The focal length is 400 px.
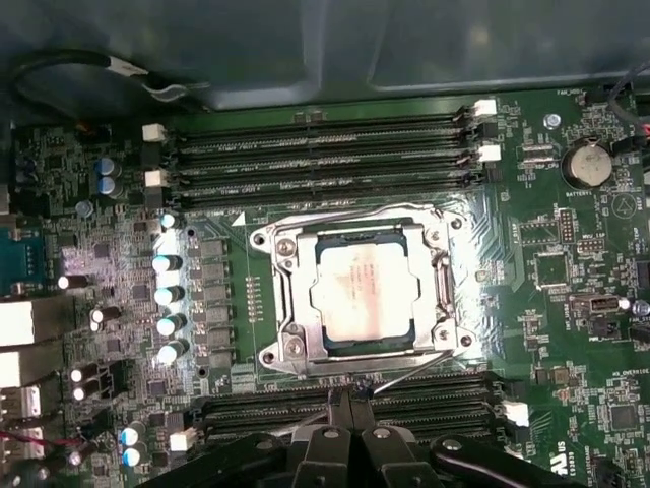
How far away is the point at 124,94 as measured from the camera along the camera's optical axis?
0.558 ft

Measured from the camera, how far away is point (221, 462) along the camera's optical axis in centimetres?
9.6

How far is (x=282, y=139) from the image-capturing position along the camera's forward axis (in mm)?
193

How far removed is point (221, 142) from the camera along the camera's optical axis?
0.627 ft

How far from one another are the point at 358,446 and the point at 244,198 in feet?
0.399

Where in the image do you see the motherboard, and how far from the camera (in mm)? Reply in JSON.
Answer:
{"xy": [569, 306], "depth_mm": 196}

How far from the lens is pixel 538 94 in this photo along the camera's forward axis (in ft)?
0.649

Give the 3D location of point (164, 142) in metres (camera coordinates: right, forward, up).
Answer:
(-0.073, 0.182, 0.048)

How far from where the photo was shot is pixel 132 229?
0.630ft

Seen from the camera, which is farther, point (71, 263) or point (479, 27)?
point (71, 263)

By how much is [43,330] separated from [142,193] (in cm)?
7.3

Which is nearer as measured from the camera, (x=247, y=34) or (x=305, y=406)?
(x=247, y=34)

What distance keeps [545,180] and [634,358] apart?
0.098m

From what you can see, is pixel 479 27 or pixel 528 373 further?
pixel 528 373

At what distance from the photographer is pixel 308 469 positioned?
0.286 feet

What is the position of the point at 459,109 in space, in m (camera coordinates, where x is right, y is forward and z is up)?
(0.064, 0.188, 0.066)

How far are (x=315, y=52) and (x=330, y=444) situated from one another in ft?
0.442

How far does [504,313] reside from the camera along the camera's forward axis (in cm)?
19.5
